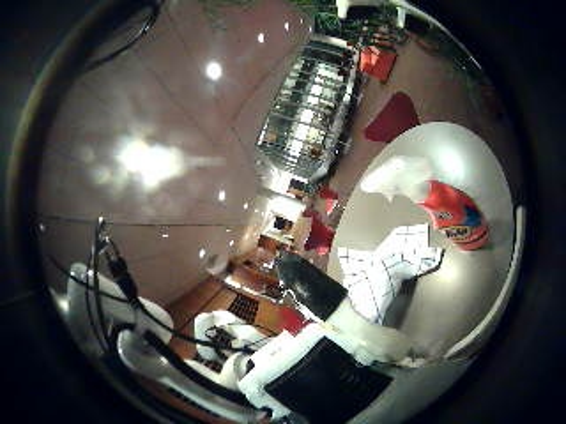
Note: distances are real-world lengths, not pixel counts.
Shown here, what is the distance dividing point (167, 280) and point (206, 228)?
1602 mm

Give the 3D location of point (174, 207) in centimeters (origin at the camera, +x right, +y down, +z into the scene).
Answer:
(-198.5, -2.3, 208.1)

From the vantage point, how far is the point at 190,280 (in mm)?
2969

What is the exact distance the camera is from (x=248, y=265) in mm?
5616

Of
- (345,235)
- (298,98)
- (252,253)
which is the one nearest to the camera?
(345,235)

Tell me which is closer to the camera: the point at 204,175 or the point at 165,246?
the point at 165,246

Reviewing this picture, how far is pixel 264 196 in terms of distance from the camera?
6.124 meters

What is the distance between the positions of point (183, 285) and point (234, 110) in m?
4.552

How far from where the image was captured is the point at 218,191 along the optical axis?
3301 millimetres

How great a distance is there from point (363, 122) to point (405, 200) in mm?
3600

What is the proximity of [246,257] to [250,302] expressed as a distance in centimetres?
253.3

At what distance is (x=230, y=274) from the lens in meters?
4.977

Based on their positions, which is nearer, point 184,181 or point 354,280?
point 354,280

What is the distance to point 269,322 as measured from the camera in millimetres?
3002

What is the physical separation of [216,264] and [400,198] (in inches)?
201.78

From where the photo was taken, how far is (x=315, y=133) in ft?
15.288

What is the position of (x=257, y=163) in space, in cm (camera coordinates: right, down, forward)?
(-92.8, -172.2, 493.2)

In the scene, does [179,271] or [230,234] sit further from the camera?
[230,234]

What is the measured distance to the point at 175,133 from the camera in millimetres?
1593

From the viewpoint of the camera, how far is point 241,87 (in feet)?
7.961

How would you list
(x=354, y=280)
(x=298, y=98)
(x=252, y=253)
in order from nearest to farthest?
(x=354, y=280), (x=298, y=98), (x=252, y=253)

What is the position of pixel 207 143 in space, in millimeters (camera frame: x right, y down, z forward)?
(-1502, -1319, 2368)

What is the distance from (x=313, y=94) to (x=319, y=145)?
1.939 meters
